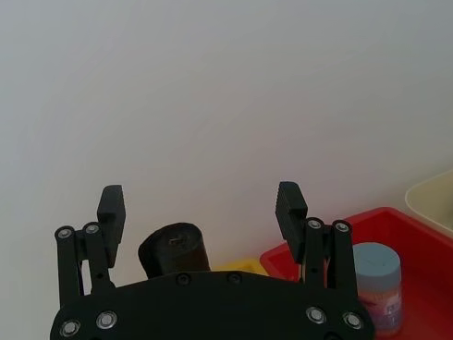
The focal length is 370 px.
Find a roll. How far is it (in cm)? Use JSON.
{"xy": [174, 249], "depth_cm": 30.7}
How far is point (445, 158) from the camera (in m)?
0.523
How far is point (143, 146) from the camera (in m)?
0.380
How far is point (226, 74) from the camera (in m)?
0.384
